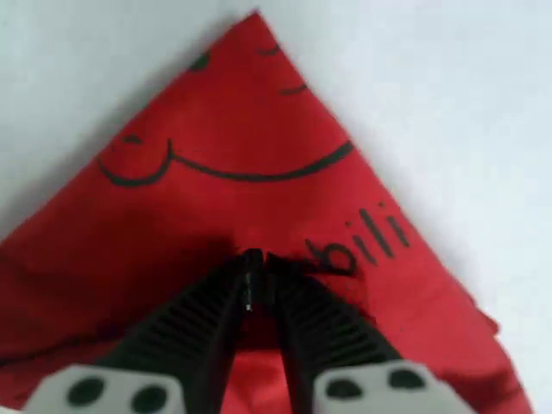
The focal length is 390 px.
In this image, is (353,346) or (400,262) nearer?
(353,346)

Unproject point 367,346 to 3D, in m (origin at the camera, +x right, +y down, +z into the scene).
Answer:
(0.019, 0.032, 0.089)

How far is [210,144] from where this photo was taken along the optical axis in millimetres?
135

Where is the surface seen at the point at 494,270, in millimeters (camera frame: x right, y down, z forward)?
(85, 26, 159)

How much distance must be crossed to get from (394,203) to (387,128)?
2.9cm

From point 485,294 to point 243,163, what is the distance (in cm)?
11.2

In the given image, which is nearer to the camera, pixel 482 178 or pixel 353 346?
pixel 353 346

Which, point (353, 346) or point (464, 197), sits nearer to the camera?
point (353, 346)

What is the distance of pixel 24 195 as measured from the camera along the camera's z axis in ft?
0.468

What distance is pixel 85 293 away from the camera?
0.142 metres

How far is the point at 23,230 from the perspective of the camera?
13.7 centimetres

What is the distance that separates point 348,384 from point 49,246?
0.115 metres

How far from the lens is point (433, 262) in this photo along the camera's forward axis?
145 millimetres

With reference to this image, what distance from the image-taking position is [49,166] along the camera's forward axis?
0.141 m

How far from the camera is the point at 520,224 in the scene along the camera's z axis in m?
0.156

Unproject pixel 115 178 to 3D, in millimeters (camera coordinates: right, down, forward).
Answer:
(-58, -10, 134)

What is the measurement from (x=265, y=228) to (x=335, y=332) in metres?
0.055

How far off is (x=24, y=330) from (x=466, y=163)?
17.5cm

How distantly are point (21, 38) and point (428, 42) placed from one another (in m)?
0.142

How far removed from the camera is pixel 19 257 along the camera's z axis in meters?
0.137

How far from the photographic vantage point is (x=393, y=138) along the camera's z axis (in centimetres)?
14.7
